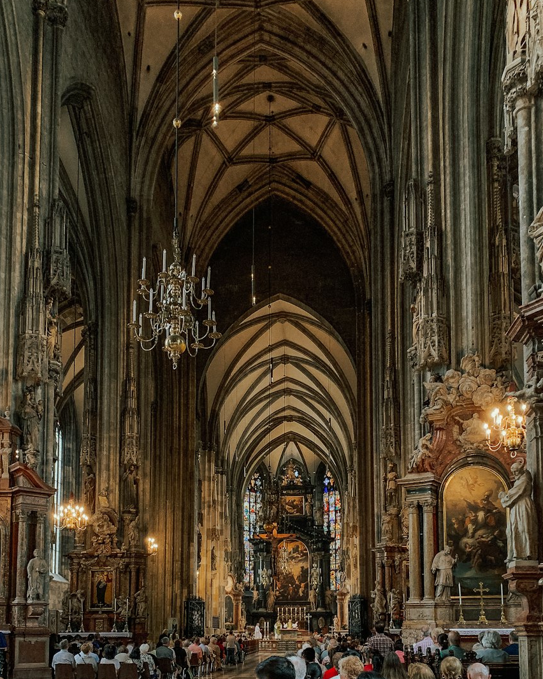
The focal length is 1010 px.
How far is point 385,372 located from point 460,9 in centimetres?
1110

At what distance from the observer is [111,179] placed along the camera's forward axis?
26233 millimetres

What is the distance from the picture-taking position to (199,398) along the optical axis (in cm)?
4117

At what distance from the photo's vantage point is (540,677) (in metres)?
8.20

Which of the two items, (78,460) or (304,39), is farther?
(78,460)

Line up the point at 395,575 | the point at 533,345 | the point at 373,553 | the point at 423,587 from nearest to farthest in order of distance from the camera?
the point at 533,345
the point at 423,587
the point at 395,575
the point at 373,553

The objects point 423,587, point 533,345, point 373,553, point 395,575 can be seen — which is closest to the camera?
point 533,345

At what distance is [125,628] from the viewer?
2437 cm

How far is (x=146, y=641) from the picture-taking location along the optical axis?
81.9 ft

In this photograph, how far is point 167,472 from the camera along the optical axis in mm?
34194

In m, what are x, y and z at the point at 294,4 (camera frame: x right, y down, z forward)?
(0.61, -9.01, 27.13)

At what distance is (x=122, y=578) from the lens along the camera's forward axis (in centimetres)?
2541

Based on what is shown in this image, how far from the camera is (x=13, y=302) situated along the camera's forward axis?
17.7m

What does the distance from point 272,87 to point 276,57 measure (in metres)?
1.83

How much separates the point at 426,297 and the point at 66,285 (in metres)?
6.70

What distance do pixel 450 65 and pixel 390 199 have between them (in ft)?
29.0

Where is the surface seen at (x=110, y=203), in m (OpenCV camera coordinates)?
(-4.24, -3.60, 26.51)

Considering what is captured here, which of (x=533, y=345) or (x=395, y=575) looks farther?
(x=395, y=575)

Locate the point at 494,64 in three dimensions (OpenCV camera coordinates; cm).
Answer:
(383, -471, 1729)

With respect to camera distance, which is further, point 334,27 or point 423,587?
point 334,27

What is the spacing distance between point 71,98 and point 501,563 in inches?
584

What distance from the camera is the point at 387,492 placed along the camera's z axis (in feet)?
80.6

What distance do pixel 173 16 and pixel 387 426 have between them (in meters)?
12.2
